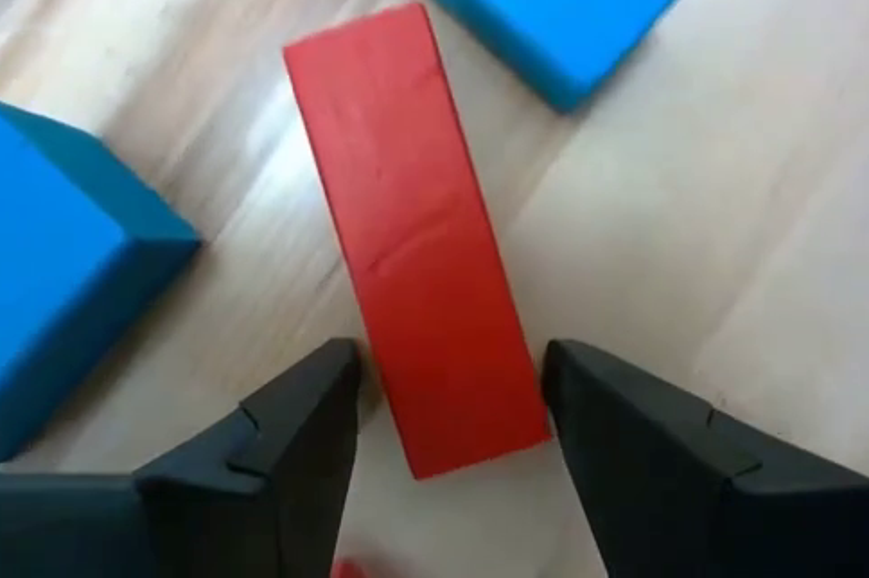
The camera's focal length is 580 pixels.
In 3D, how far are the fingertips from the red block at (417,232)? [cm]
~3.3 centimetres.
